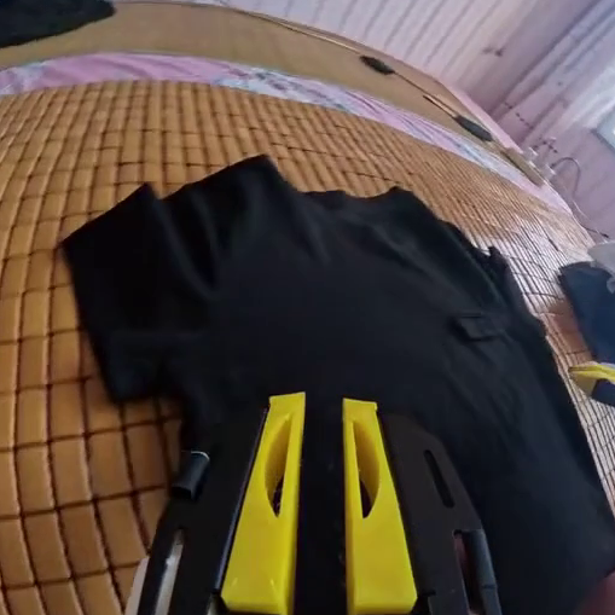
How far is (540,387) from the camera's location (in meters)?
0.414

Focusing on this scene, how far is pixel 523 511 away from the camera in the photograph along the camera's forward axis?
0.917 ft

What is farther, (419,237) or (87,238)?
(419,237)

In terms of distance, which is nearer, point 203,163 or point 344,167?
point 203,163

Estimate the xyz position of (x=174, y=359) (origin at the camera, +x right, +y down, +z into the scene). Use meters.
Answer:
(-0.099, 0.035, 0.241)

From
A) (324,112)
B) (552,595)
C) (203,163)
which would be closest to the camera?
(552,595)

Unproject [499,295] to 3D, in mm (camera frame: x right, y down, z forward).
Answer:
(301, -32, 491)

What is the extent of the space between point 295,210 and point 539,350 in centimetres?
40.5

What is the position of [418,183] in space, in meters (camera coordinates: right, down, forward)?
(0.209, -0.251, 0.637)

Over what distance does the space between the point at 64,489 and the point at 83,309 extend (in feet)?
0.469

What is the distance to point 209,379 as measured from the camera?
9.66 inches

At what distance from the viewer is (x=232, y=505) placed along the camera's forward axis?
7.0cm

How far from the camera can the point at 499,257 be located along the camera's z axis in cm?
55.0

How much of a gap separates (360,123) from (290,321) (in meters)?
0.610

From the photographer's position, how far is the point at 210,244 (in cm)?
31.0

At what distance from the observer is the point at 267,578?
53 mm

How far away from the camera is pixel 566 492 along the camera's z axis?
1.050 ft

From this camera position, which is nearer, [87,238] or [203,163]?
[87,238]

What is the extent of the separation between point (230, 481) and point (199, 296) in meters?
0.220

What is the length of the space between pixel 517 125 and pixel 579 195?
0.641 metres

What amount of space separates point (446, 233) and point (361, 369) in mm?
308

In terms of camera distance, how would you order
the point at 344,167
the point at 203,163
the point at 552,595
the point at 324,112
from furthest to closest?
1. the point at 324,112
2. the point at 344,167
3. the point at 203,163
4. the point at 552,595

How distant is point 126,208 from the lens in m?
0.292
